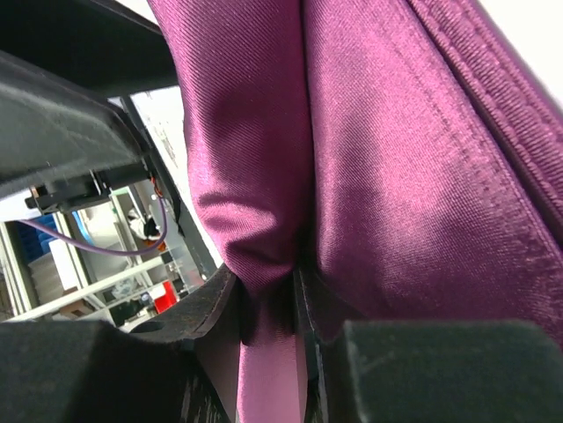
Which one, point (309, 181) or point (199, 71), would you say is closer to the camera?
point (199, 71)

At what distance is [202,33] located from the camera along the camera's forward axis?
0.076 m

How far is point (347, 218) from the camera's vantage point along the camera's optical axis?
0.099 m

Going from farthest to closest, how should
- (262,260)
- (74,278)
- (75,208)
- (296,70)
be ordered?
(74,278)
(75,208)
(262,260)
(296,70)

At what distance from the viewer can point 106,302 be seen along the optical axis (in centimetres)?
235.5

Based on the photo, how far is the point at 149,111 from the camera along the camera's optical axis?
357 millimetres

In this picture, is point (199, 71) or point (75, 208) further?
point (75, 208)

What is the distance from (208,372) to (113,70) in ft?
0.271

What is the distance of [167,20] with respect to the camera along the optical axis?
0.247 ft

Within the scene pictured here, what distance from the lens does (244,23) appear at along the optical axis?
76mm

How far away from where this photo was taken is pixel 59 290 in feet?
7.169

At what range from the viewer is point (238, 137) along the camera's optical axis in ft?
0.296

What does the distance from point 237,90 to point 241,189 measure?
0.090 feet

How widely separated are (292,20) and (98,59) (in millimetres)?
54

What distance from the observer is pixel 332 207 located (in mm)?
102

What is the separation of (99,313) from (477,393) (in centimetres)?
270.5

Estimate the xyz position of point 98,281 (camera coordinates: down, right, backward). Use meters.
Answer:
(0.422, -1.147, -2.126)

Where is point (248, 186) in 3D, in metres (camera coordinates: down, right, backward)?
(-0.008, -0.010, -0.098)

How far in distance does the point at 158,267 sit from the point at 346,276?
7.997 ft

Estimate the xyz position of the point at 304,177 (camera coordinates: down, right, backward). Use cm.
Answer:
(-1.1, 0.6, -10.4)

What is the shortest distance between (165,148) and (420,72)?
0.331m

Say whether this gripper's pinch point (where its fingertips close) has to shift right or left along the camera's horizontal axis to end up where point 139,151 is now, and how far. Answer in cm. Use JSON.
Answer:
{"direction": "left", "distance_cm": 2.6}

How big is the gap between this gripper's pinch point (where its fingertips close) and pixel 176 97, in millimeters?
150

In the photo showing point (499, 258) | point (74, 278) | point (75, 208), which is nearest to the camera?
point (499, 258)

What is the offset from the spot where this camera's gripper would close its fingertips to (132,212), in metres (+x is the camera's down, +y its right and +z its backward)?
(-0.023, -0.960, -2.044)

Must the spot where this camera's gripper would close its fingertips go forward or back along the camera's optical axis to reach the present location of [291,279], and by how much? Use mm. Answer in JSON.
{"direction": "back", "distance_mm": 28}
